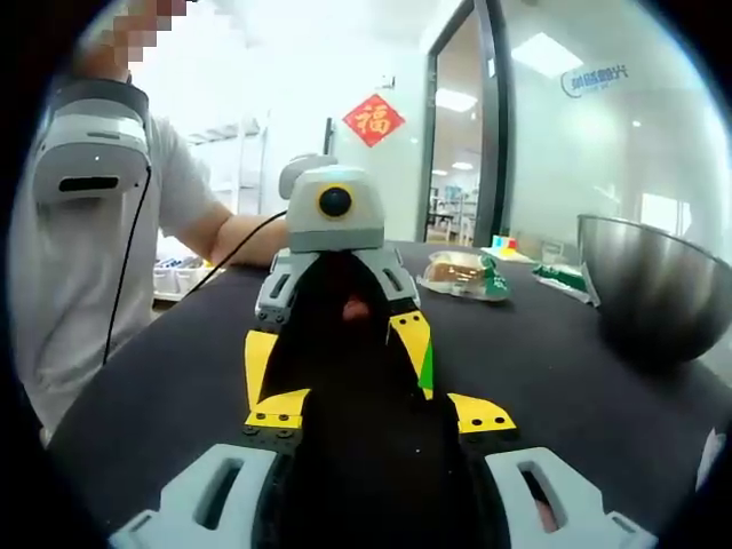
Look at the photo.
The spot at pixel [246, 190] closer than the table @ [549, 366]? No
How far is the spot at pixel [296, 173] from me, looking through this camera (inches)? ~6.4 in
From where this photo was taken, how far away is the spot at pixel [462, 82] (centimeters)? ~131.2 cm
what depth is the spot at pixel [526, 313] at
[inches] ~9.6 in
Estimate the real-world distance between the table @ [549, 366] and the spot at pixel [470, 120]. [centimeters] ~187.7 cm
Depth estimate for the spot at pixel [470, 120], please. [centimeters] ~141.7 cm
